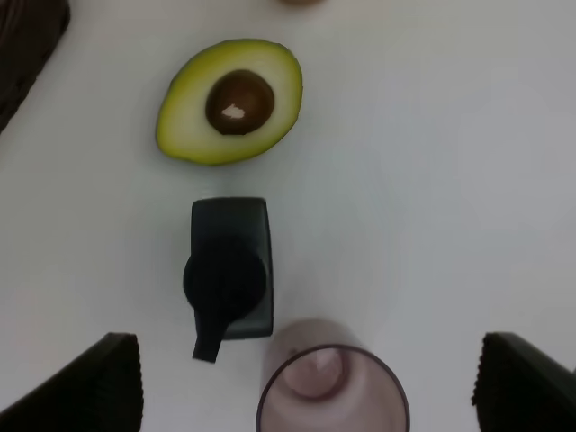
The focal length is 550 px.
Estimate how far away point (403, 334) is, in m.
0.341
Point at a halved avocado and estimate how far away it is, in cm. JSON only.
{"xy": [229, 101], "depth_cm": 29.0}
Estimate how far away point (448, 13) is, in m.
0.348
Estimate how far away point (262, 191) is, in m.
0.337
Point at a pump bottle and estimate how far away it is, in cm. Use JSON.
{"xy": [229, 271], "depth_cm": 20.0}
